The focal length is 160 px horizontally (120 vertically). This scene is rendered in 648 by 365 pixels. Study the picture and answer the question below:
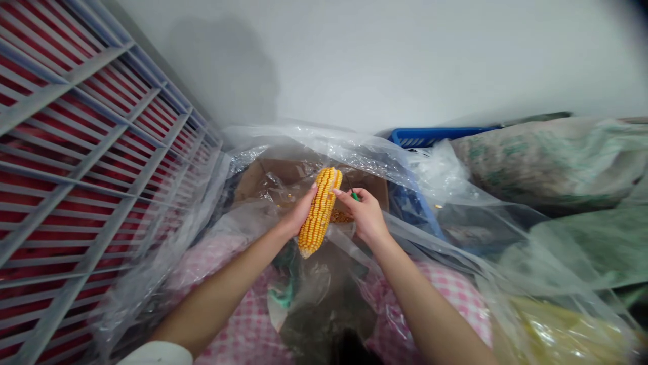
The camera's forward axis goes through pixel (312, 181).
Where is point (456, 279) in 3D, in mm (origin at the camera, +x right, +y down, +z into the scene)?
(208, 188, 230)

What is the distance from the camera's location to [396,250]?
214mm

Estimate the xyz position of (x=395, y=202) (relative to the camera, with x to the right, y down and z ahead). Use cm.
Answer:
(20.8, 6.8, 40.2)

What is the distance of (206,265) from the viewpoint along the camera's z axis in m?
0.25

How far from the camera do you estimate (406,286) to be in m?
0.20

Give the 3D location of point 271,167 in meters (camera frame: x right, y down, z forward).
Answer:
(-0.153, -0.072, 0.578)

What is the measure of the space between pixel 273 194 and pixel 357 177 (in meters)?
0.28

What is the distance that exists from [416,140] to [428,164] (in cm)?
16.7

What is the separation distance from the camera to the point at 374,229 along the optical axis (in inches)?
8.93

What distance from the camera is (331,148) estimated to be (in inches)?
13.18

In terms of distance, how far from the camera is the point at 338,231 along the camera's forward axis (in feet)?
1.34

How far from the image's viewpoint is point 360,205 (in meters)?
0.25

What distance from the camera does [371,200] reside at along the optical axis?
0.27 m

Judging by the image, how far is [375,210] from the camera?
0.25 meters

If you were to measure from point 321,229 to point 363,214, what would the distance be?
7.8 centimetres

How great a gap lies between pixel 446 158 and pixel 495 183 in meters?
0.13
